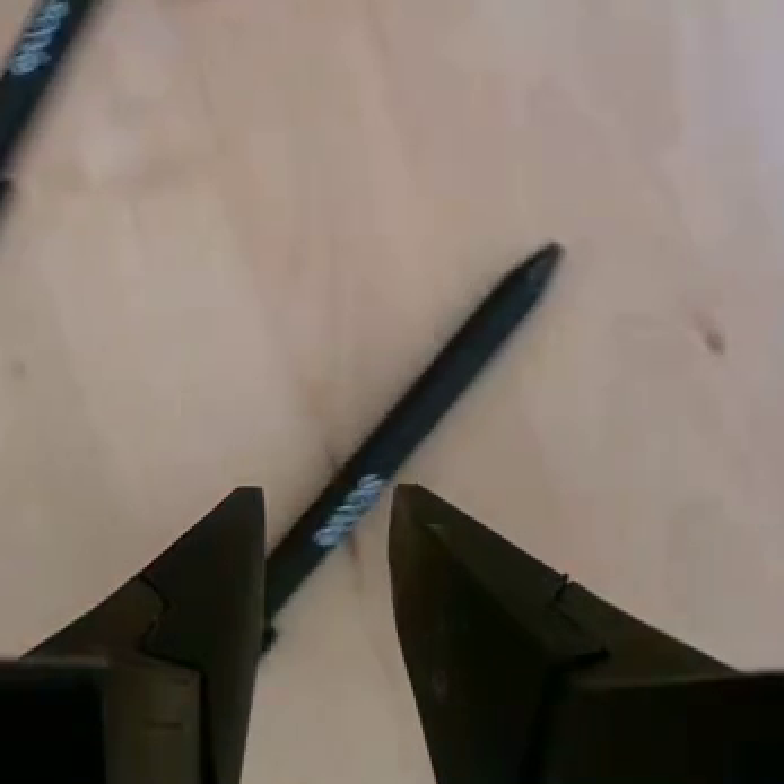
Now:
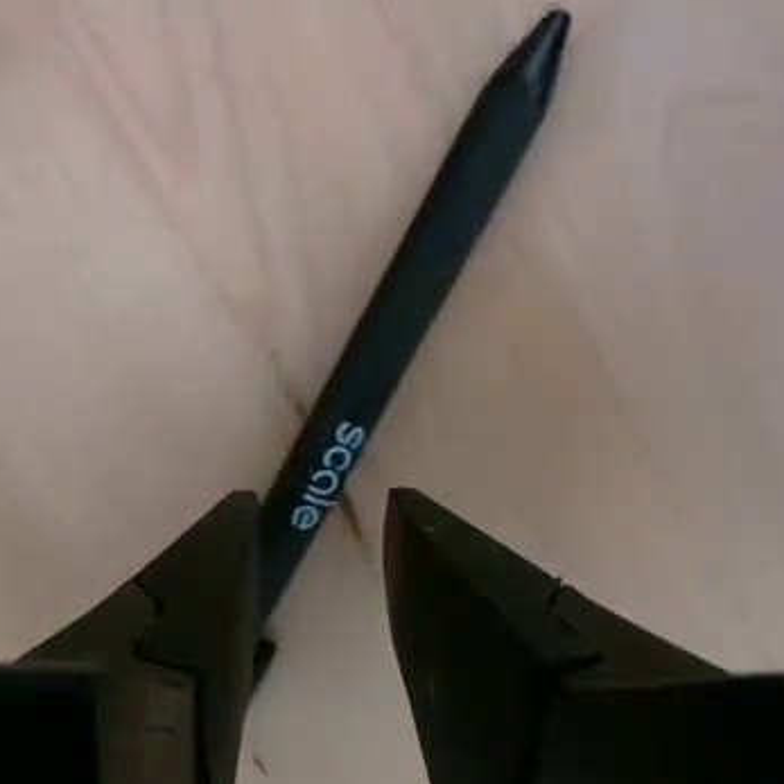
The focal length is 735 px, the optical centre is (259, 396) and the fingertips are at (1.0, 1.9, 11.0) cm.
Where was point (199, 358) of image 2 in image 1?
[271, 413]
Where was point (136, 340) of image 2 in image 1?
[228, 390]
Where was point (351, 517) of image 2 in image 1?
[355, 549]
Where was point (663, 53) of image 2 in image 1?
[613, 284]
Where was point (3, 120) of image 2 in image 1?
[168, 216]
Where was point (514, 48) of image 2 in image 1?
[523, 261]
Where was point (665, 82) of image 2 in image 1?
[611, 303]
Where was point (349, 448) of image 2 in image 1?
[367, 493]
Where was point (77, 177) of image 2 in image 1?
[212, 268]
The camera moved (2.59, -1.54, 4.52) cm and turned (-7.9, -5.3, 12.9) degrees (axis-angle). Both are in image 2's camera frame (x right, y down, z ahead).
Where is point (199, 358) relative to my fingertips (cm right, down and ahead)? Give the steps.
Same point in image 1: (271, 413)
Lens distortion: small
Corrected for the turn = (271, 413) rotated by (7.9, 5.3, -12.9) degrees = (331, 301)
Shift in x = 331 - 199 = 132 px
Pixels from centre = 331 - 259 = 72 px
Depth = (focal length · move right - pixels from centre · move ahead) / shift = (735 · 2.59 - 72 · 4.52) / 132 = (1903.65 - 325.44) / 132 = 1578.21 / 132 = 12.0 cm
Right of the camera = (x - centre x) · depth / focal length = (199 - 259) · 12.0 / 735 = -1.0 cm
Down from the camera = (y - centre y) · depth / focal length = (358 - 396) · 12.0 / 735 = -0.6 cm
From the fingertips = (right, down, depth) - fingertips = (-1.0, -0.6, 12.0) - (1.0, 1.9, 11.0) = (-2.0, -2.5, 1.0) cm
Between the fingers? no
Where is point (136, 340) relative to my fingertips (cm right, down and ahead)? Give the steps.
Same point in image 1: (228, 390)
Lens distortion: small
Corrected for the turn = (228, 390) rotated by (7.9, 5.3, -12.9) degrees = (284, 288)
Shift in x = 284 - 136 = 148 px
Pixels from centre = 284 - 259 = 25 px
Depth = (focal length · move right - pixels from centre · move ahead) / shift = (735 · 2.59 - 25 · 4.52) / 148 = (1903.65 - 113) / 148 = 1790.65 / 148 = 12.1 cm
Right of the camera = (x - centre x) · depth / focal length = (136 - 259) · 12.1 / 735 = -2.0 cm
Down from the camera = (y - centre y) · depth / focal length = (340 - 396) · 12.1 / 735 = -0.9 cm
From the fingertips = (right, down, depth) - fingertips = (-2.0, -0.9, 12.1) - (1.0, 1.9, 11.0) = (-3.0, -2.8, 1.1) cm
Between the fingers? no
